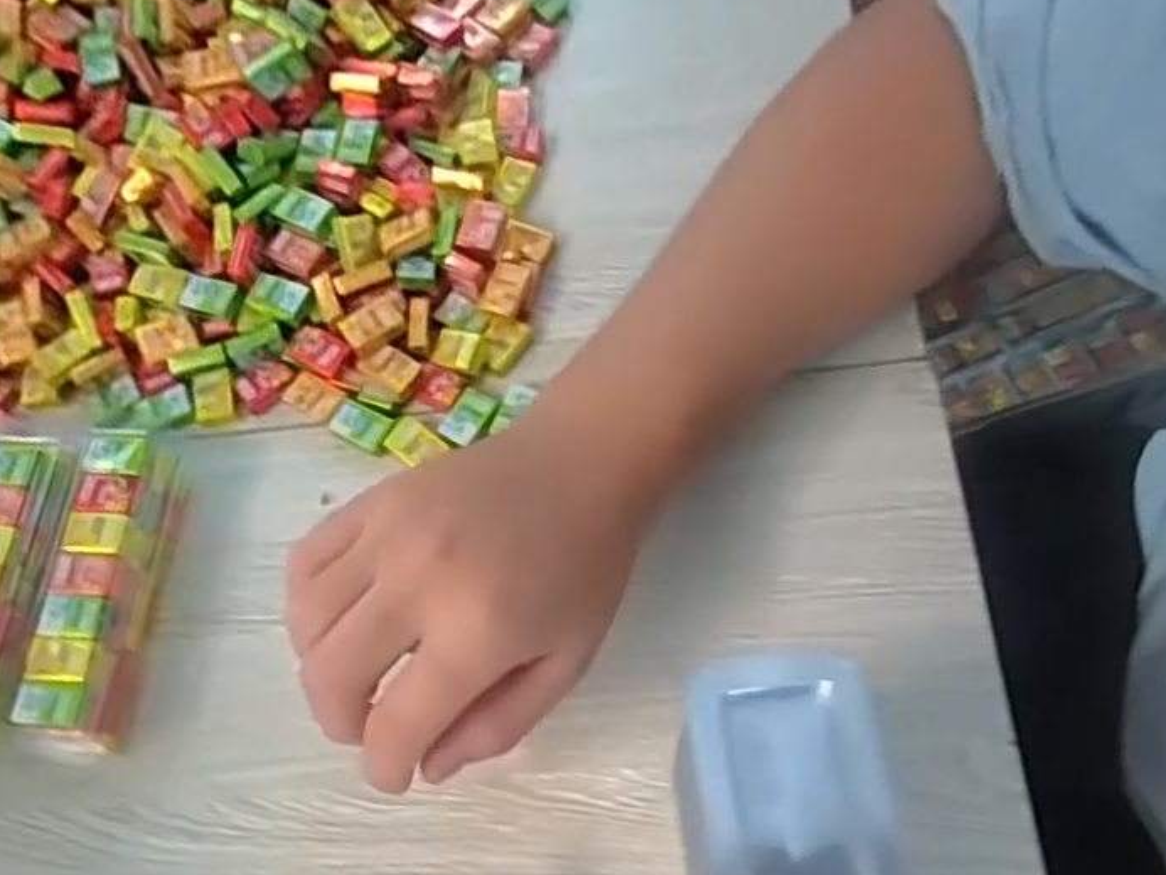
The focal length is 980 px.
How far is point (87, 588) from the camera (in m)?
0.388
